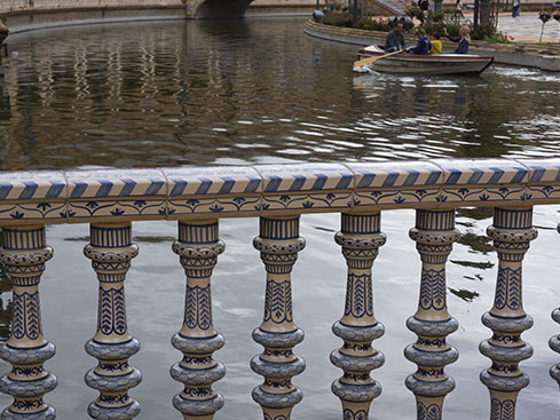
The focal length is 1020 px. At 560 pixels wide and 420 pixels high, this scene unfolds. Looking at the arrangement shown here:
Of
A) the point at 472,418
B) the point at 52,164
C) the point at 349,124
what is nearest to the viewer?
the point at 472,418

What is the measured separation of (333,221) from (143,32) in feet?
113

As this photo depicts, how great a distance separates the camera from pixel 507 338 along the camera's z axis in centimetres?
269

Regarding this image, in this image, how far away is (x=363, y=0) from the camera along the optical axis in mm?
48167

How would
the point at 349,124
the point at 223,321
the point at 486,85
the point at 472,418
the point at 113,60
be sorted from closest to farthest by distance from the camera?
the point at 472,418, the point at 223,321, the point at 349,124, the point at 486,85, the point at 113,60

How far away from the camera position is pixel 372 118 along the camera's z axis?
17.8 m

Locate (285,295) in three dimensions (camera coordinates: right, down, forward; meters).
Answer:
(0.01, 0.21, 2.53)

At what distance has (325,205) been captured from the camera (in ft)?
8.00

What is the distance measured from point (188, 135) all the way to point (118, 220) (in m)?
12.9

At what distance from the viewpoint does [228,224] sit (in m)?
9.58

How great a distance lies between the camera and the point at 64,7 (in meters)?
44.2

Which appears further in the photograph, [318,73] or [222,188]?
[318,73]

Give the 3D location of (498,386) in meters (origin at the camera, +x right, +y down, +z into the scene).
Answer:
(0.58, 0.47, 2.70)

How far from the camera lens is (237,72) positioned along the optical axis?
25.5 metres

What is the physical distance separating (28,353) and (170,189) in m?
0.51

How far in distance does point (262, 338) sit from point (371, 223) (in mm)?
393

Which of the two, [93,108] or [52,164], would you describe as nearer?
[52,164]

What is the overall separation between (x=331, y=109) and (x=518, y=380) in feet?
53.7

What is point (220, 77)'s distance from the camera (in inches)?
954

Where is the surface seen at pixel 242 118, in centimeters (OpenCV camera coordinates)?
(-64, -155, 1722)

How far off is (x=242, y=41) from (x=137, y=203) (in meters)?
37.0

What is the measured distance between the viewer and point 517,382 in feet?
8.82

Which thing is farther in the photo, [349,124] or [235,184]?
[349,124]
